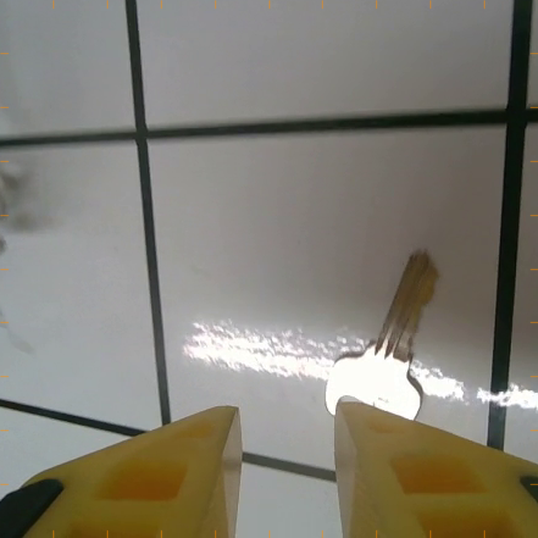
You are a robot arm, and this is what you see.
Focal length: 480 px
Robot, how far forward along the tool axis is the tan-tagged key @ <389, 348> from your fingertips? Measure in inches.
To be level with the tan-tagged key @ <389, 348>, the gripper must still advance 1.4 inches.
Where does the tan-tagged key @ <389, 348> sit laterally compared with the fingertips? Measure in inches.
Centering the tool tip on the tan-tagged key @ <389, 348> calls for a sideways translation of 1.1 inches to the right.
